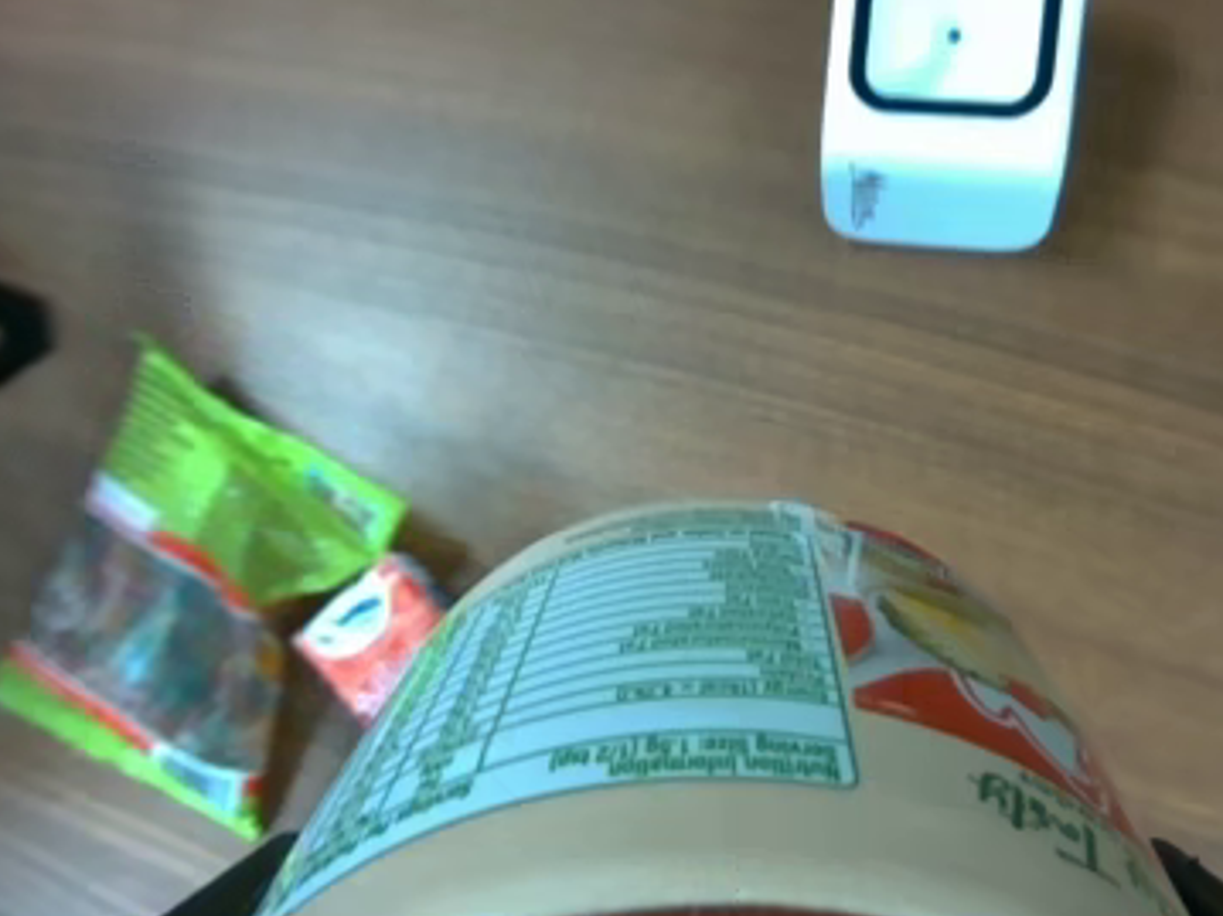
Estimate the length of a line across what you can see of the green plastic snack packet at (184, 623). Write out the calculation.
Physical size ≈ 14.9 cm
Edge pixels: (120, 765), (273, 430)
Apparent size = √((273 - 120)² + (765 - 430)²) = 368 px
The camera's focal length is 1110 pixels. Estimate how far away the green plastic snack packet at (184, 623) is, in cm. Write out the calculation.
Depth = focal length × physical size / apparent size = 1110 × 14.9 / 368 = 44.9 cm
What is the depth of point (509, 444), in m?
0.465
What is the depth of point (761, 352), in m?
0.458
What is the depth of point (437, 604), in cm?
42.7
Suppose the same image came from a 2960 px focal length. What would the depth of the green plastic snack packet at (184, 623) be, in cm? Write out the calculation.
Depth = focal length × physical size / apparent size = 2960 × 14.9 / 368 = 119.8 cm
